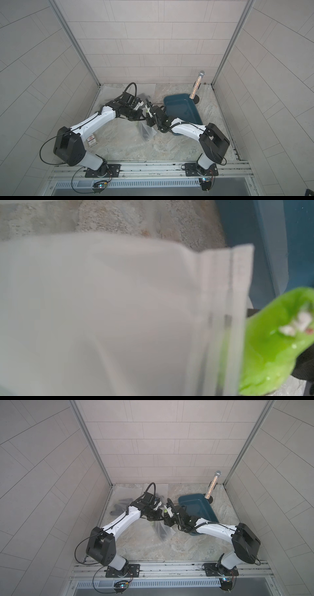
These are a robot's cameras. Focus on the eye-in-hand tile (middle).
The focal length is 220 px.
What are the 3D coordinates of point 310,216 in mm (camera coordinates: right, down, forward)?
(245, -122, 340)

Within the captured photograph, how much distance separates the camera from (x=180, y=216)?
0.786 ft

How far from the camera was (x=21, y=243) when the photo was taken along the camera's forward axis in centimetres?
18.0

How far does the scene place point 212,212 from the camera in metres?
0.26

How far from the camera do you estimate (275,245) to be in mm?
307

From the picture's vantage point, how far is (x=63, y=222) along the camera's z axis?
0.645 ft

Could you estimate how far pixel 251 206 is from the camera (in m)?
0.21

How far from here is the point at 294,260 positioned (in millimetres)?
328

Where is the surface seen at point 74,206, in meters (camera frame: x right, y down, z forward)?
(-0.059, -0.062, 0.200)

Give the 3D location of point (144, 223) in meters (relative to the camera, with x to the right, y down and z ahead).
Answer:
(-0.009, -0.061, 0.224)

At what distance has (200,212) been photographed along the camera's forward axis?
0.25 metres

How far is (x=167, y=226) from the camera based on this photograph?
0.23m
